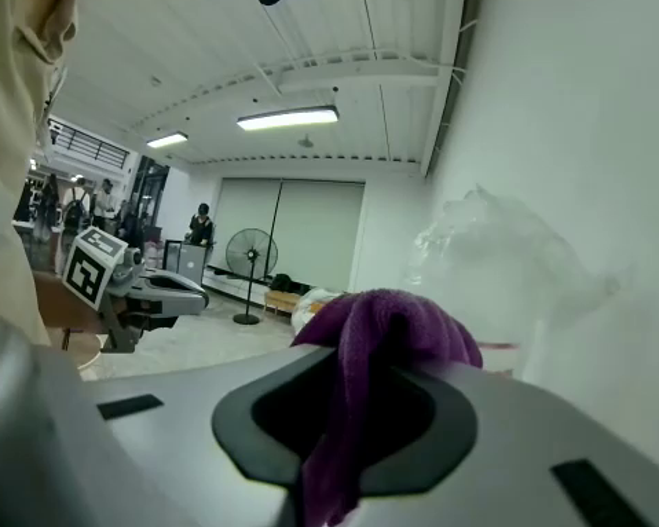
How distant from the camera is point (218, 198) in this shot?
470.0cm

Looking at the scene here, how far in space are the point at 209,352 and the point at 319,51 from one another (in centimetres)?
311.2

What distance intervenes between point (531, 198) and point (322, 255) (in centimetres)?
344.1

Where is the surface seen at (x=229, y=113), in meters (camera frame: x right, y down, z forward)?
(-1.480, -2.055, 2.369)

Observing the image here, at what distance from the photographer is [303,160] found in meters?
3.755

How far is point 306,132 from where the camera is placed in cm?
275.8

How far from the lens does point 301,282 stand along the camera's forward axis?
389.9cm

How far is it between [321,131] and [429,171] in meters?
1.813

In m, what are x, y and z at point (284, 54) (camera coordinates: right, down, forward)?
(-0.474, -1.853, 1.325)

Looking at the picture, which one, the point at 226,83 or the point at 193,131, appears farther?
the point at 193,131

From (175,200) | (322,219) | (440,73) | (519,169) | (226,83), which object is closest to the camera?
(519,169)

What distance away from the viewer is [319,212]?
12.442ft

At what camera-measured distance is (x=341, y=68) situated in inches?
52.71

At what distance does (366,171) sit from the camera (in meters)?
3.324

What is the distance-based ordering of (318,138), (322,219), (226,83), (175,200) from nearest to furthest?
(226,83)
(318,138)
(322,219)
(175,200)

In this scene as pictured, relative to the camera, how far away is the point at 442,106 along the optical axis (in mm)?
1361

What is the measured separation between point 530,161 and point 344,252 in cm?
325.3

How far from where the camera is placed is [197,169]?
15.791 ft

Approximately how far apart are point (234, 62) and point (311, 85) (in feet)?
2.905

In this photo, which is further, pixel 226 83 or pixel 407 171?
pixel 407 171

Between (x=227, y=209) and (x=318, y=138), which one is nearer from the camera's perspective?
(x=318, y=138)

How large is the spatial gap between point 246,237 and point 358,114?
237.2cm

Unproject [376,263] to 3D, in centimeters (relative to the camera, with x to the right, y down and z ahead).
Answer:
(74.9, 0.6, 327.4)
